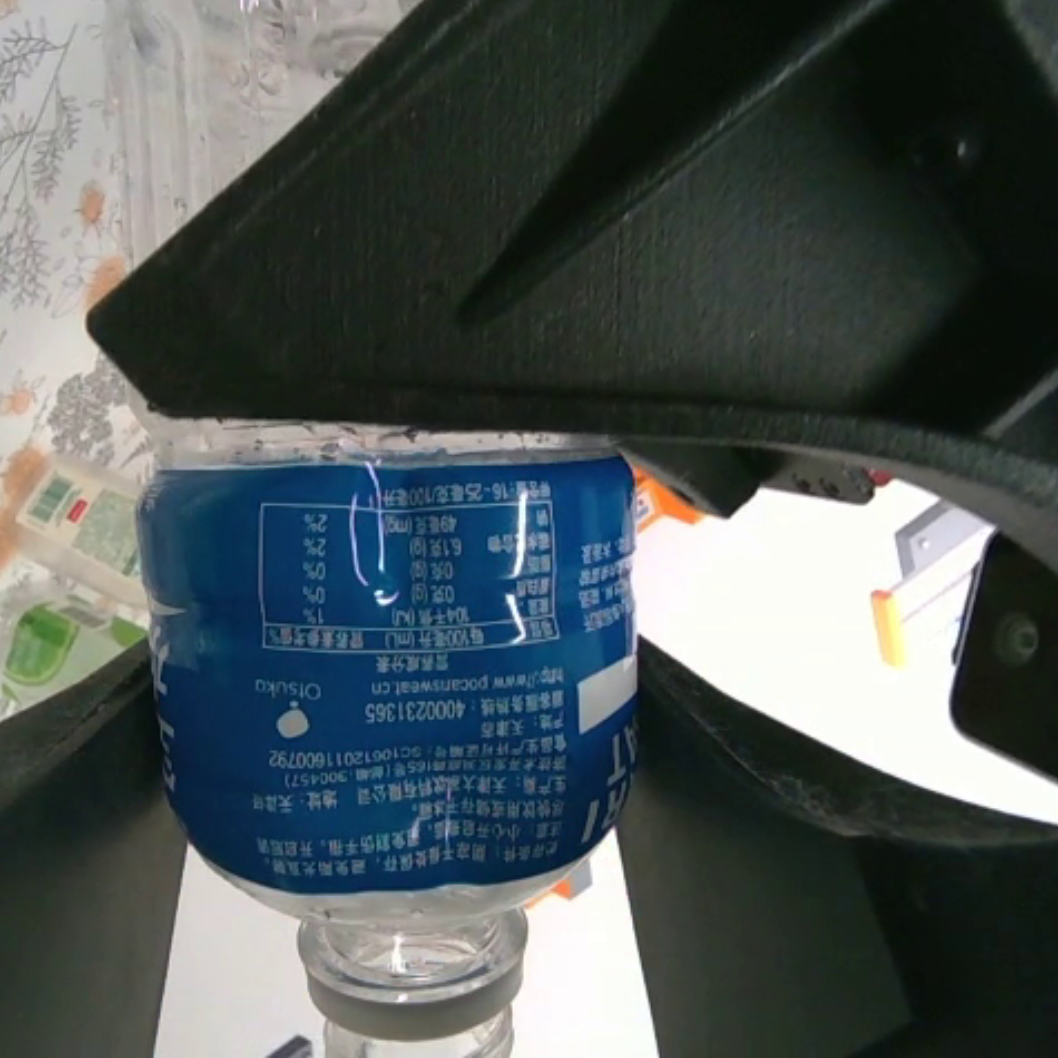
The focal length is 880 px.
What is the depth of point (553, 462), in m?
0.094
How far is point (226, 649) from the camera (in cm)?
9.3
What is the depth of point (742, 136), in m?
0.085
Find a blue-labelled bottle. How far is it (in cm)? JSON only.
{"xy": [397, 669], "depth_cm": 9.1}
